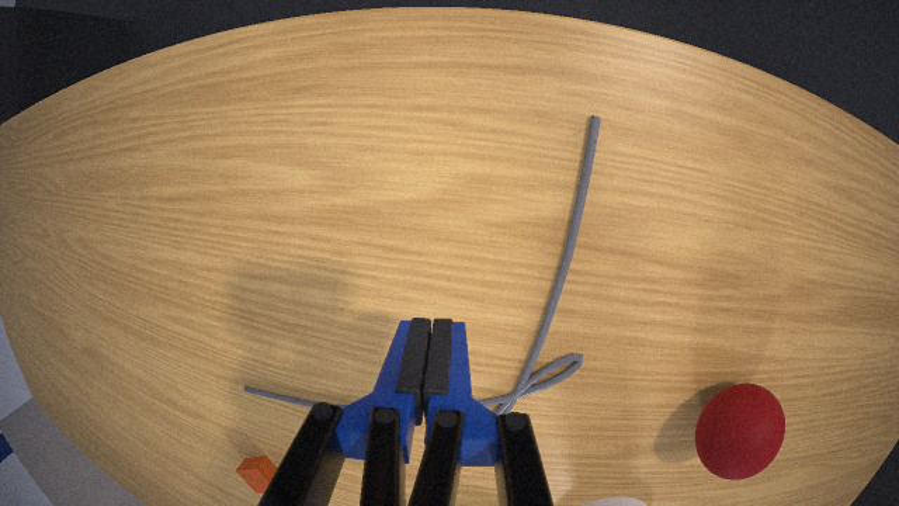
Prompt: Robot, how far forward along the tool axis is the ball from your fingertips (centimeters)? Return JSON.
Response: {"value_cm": 0.6}

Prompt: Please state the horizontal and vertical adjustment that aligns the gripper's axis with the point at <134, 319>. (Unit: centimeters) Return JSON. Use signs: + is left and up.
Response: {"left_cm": 32.3, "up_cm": -9.7}

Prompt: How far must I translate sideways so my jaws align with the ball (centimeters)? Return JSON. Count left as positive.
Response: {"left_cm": -17.6}

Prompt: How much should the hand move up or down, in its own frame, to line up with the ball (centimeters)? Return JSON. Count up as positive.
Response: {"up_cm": -8.3}

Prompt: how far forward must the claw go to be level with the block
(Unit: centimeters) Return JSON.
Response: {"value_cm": 6.6}

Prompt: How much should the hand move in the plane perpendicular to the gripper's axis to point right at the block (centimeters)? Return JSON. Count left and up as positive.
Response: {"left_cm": 18.0, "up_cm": -22.6}

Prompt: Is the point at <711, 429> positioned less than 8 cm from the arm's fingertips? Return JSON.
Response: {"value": false}

